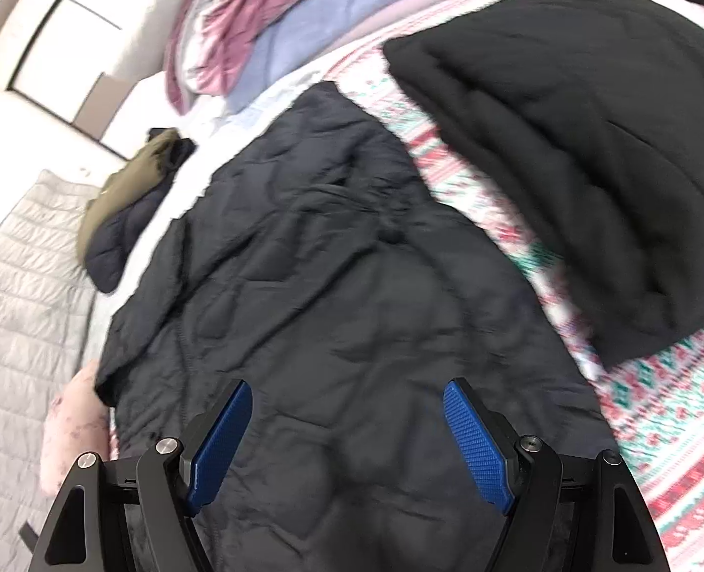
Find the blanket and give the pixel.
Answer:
(699, 425)

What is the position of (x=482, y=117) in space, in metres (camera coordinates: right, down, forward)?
(0.072, -0.095, 0.142)

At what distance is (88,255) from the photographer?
72.1 centimetres

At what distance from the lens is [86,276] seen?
0.856 meters

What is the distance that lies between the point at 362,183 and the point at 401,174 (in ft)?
0.098

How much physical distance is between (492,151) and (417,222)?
0.064 m

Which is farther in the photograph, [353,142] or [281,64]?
[281,64]

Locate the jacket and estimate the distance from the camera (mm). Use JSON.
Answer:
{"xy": [328, 300], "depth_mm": 192}

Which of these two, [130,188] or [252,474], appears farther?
[130,188]

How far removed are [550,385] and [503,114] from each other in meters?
0.138

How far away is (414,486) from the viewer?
0.118 metres

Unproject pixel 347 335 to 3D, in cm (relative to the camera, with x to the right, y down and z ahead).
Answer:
(-0.2, 2.8, 17.2)

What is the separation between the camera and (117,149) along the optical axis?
1.468 m

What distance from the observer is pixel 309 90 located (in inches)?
12.53

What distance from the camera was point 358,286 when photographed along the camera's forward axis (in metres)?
0.181

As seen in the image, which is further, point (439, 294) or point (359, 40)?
point (359, 40)

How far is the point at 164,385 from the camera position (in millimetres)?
299

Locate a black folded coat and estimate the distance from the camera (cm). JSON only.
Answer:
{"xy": [589, 159], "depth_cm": 8.8}

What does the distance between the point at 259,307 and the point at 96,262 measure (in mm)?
894

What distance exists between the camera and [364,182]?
8.61 inches
